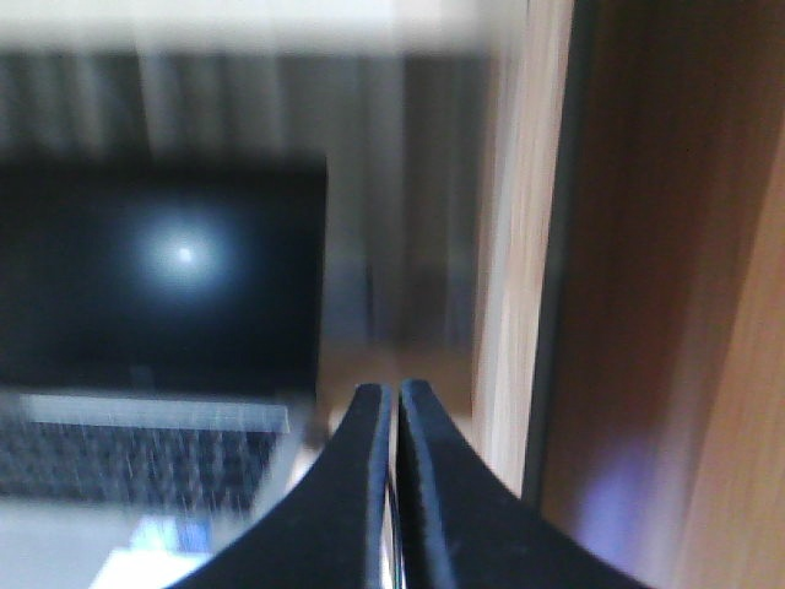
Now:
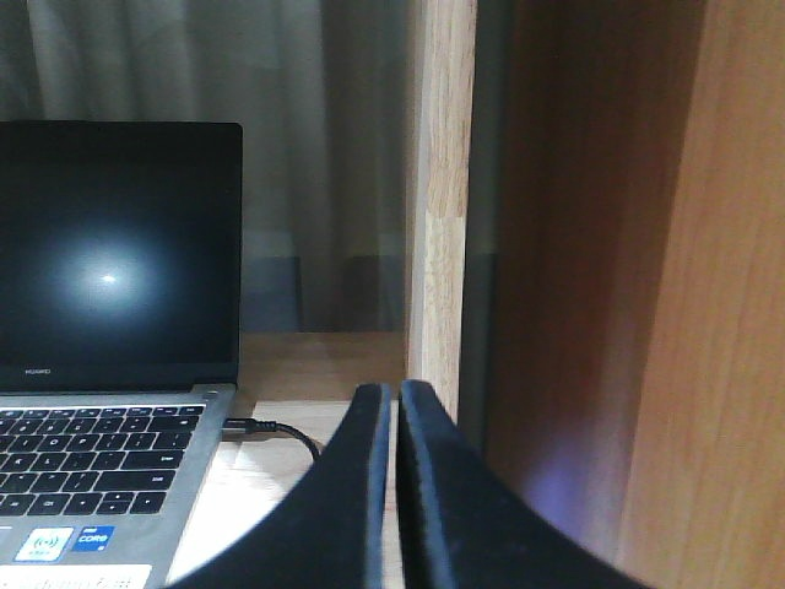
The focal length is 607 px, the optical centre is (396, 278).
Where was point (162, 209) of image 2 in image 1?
[252, 228]
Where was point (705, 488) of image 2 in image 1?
[764, 528]
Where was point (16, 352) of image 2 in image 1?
[123, 354]
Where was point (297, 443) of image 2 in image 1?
hidden
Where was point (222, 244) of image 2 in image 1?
[305, 262]
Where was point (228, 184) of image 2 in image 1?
[312, 206]
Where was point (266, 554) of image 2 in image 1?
on the gripper
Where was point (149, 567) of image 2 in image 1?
hidden
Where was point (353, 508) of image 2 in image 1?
on the gripper
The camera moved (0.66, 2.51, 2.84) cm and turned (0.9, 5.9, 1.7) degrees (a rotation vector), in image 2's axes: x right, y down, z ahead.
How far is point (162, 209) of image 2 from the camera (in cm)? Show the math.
Same point in image 1: (252, 228)
Lens distortion: small
With the camera's turn undone = (252, 228) rotated by (-0.9, -5.9, -1.7) degrees = (183, 242)
Shift in y = 242 - 209 = 33 px
Pixels from centre = 242 - 278 = -36 px
Depth = (focal length * move down - pixels from centre * move ahead) / shift = (607 * 2.51 - (-36) * 2.84) / 33 = (1523.57 - (-102.24)) / 33 = 1625.81 / 33 = 49.3 cm
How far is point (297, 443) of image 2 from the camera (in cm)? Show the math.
Same point in image 1: hidden, so can't triangulate
Depth: about 43.6 cm
